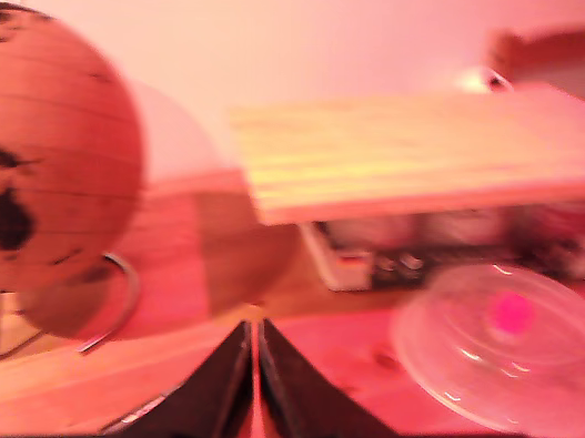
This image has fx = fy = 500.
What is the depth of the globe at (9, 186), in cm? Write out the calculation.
Real size ≈ 22.4 cm
Edges: (9, 4), (9, 291)
Size in the image = 291 - 4 = 287 px
Depth = focal length · real size / size in the image = 500 · 22.4 / 287 = 39.0 cm
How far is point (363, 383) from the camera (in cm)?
44.8
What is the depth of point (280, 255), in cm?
63.2
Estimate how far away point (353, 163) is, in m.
0.52
